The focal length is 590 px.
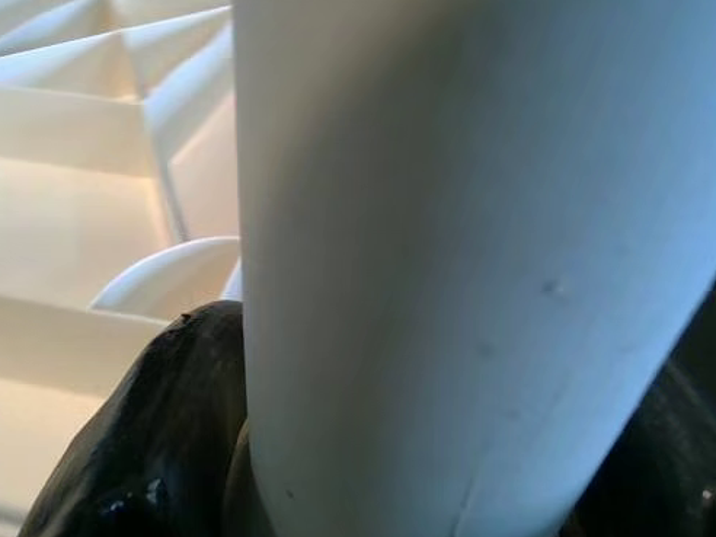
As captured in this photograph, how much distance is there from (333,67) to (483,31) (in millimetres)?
11

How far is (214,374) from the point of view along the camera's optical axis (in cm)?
6.8

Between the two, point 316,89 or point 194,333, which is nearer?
point 316,89

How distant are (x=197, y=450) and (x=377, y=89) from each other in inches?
1.60

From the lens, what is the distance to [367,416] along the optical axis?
5.1 cm

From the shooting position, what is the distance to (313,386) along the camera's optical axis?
5.2 cm

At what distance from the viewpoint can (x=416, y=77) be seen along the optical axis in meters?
0.044

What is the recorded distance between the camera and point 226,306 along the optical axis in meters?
0.079

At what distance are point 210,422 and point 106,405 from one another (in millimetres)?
12

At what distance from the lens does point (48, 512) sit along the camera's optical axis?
0.056 metres

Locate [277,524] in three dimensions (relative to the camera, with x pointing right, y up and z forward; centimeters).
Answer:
(-0.8, -2.7, 6.2)

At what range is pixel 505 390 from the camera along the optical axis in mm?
49

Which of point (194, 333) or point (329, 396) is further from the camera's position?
point (194, 333)

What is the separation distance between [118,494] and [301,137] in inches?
1.46

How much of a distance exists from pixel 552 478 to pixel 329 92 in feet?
0.131

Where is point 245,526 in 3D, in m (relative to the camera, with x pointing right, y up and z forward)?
(-0.013, -0.029, 0.066)

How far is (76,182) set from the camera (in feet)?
0.695

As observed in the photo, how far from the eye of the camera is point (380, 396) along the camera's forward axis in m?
0.050

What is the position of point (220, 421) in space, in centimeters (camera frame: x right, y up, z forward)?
(-1.6, -1.7, 6.6)
